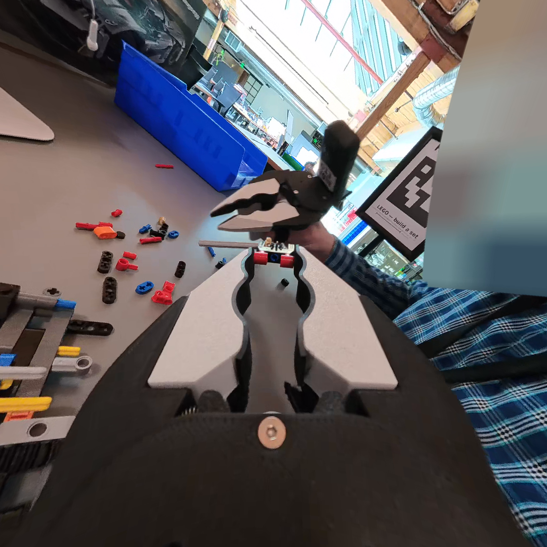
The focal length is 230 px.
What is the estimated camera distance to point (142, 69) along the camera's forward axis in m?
0.42

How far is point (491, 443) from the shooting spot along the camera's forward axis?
0.15 meters

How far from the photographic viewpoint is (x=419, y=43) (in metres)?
3.08

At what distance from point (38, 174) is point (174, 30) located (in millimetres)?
570

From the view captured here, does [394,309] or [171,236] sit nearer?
[171,236]

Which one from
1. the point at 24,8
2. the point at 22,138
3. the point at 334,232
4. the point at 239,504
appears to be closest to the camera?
the point at 239,504

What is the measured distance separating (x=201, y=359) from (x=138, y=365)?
18 mm

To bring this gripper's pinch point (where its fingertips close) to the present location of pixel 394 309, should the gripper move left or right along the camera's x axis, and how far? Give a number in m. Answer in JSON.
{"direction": "right", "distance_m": 0.202}

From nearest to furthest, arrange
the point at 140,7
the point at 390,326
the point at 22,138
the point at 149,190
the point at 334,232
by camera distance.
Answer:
1. the point at 390,326
2. the point at 22,138
3. the point at 149,190
4. the point at 140,7
5. the point at 334,232

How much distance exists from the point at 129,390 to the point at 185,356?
1.6cm

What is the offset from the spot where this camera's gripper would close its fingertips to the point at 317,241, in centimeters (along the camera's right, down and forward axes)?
(6.6, -3.3, 19.7)

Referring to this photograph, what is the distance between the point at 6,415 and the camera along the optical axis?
0.307 ft

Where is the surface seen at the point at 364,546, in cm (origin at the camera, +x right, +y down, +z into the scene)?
(1.4, 4.3, 3.6)

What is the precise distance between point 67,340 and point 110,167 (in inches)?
9.79

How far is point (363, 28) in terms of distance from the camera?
396.3 centimetres

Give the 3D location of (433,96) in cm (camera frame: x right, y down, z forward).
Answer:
(221.5, -245.6, 317.8)

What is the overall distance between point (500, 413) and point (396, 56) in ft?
17.77

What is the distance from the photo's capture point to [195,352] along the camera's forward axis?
2.79 inches

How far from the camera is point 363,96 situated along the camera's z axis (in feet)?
15.91

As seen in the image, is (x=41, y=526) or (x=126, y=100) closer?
(x=41, y=526)

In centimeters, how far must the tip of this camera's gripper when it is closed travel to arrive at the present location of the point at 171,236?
16.7

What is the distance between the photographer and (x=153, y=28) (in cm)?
49.9

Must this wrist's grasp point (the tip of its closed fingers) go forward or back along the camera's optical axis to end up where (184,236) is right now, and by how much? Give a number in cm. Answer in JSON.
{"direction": "forward", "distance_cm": 13.7}

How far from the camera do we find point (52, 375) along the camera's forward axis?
12.0 centimetres

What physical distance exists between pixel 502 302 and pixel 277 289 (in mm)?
249

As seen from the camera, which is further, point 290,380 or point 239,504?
point 290,380

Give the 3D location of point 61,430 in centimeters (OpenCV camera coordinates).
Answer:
(-8.7, 6.4, 9.4)
